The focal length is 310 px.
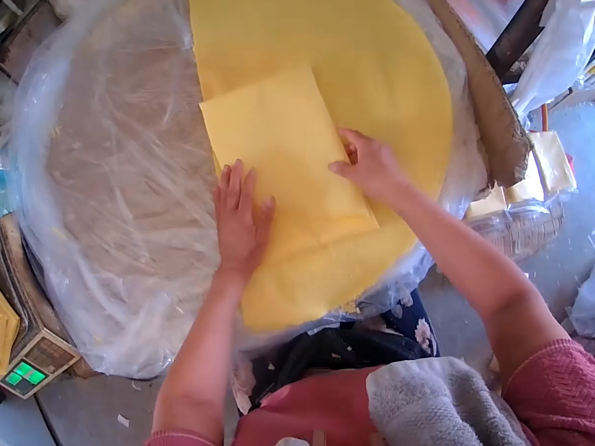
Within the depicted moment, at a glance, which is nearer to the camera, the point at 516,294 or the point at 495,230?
the point at 516,294

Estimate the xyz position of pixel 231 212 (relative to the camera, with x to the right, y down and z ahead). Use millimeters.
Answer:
(-91, -15, 418)

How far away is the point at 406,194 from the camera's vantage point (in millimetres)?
349

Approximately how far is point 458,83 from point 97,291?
2.359ft

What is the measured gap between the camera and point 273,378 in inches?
18.12

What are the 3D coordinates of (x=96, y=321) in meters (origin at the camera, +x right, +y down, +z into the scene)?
(-0.339, 0.166, 0.412)

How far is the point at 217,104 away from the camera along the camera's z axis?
0.476m

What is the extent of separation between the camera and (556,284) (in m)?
1.035

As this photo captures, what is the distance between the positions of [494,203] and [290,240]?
0.610m

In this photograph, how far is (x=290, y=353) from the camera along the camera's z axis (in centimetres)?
46.1

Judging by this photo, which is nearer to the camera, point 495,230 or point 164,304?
point 164,304

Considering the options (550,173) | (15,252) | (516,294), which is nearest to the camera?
(516,294)

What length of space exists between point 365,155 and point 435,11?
366 mm

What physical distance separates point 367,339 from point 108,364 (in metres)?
0.421

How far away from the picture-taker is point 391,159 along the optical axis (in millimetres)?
364

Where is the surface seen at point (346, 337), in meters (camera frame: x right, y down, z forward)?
(0.069, 0.160, 0.404)

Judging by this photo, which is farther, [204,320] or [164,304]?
[164,304]

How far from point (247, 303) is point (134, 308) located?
0.187 metres

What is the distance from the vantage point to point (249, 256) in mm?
419

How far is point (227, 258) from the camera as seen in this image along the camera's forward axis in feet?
1.392

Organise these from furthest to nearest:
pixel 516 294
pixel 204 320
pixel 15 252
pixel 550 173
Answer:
1. pixel 550 173
2. pixel 15 252
3. pixel 204 320
4. pixel 516 294

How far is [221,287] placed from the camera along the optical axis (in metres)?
0.393

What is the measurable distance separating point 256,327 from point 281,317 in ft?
0.140
